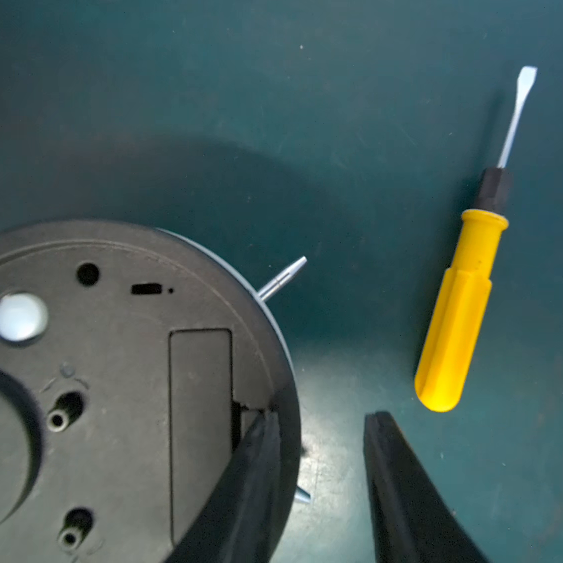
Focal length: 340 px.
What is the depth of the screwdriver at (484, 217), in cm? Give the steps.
Physical span ≈ 15.0 cm
Opposite edges: (432, 409), (526, 66)
Apparent span = √((526 − 432)² + (409 − 66)²) = 356 px
Depth = focal length × physical span / apparent span = 340 × 15.0 / 356 = 14.3 cm
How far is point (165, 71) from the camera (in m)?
0.14
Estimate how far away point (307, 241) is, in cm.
14.7
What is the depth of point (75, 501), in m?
0.09
